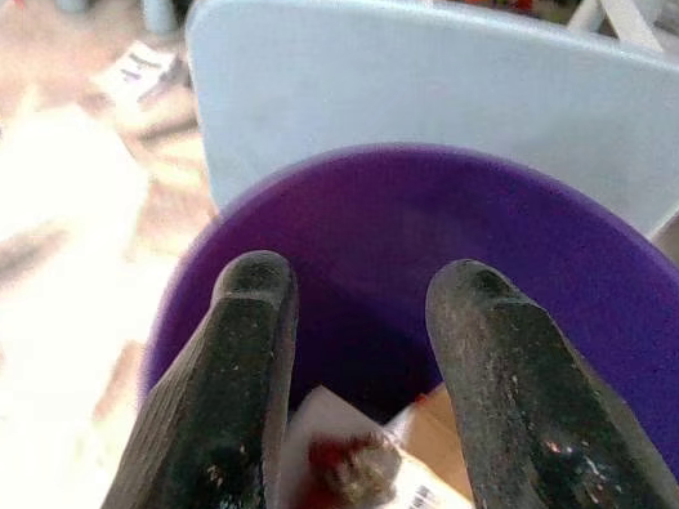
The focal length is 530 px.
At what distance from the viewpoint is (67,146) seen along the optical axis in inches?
40.85

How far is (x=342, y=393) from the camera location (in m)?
0.455

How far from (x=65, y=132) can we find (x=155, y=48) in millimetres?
336

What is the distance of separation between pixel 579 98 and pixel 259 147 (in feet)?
0.714

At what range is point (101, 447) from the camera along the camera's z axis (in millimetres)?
721

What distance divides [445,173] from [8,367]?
75.4cm

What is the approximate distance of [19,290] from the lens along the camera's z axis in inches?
33.26

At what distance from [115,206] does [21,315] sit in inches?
9.87

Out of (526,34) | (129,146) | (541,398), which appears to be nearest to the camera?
(541,398)

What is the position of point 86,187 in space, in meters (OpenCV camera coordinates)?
(-0.481, -0.127, 0.985)

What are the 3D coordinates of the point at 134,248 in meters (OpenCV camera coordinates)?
(-0.361, -0.011, 0.919)

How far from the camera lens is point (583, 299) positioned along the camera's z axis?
323mm

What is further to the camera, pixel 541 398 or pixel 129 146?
pixel 129 146

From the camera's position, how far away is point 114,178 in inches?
39.63

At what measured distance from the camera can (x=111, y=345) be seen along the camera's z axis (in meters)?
0.807

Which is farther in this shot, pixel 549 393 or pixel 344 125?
pixel 344 125

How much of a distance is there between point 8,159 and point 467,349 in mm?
1151

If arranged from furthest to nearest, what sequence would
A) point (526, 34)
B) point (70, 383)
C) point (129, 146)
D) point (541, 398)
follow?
1. point (129, 146)
2. point (70, 383)
3. point (526, 34)
4. point (541, 398)

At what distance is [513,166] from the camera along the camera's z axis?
297 millimetres

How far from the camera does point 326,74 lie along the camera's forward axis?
1.096 ft

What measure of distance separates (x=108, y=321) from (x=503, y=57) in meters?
0.727

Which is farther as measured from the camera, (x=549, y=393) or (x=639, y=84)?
(x=639, y=84)

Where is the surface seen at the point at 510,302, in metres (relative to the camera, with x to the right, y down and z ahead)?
(0.025, 0.007, 0.078)
